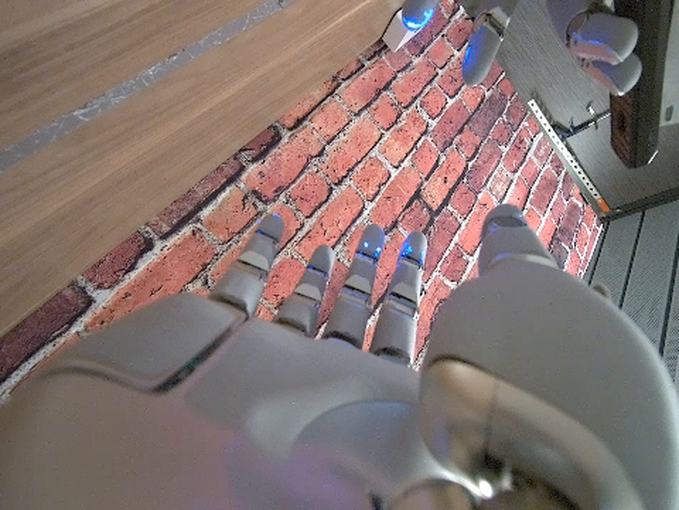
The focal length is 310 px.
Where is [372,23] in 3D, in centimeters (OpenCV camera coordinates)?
(7.1, -43.3, 65.1)

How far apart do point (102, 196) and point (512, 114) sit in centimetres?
100.2

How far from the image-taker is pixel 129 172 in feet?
1.24

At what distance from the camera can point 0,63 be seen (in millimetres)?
205

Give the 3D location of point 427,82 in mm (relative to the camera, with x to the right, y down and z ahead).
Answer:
(232, -409, 809)

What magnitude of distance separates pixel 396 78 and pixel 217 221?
53.7cm

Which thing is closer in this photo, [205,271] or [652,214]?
[205,271]

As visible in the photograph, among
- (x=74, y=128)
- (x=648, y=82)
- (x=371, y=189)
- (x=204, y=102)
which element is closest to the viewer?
(x=648, y=82)

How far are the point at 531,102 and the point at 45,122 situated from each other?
7.018ft

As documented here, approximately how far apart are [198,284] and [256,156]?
23.3 cm

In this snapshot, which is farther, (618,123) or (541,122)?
(541,122)

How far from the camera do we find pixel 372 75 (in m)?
0.75

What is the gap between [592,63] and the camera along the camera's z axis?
0.14 meters

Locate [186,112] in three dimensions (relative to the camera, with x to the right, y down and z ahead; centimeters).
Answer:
(-17.1, -14.8, 38.1)

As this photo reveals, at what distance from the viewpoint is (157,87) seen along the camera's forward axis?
0.32 m

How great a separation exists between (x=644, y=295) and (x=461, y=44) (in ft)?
4.62

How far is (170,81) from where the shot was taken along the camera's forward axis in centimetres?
32.3

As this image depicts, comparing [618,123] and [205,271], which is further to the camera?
[205,271]

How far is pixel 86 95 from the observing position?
265mm

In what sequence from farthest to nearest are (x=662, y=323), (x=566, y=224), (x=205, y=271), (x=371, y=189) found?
1. (x=662, y=323)
2. (x=566, y=224)
3. (x=371, y=189)
4. (x=205, y=271)

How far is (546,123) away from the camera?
1774mm

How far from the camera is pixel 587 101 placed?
159.2 cm

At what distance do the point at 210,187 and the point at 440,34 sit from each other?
74.2 cm
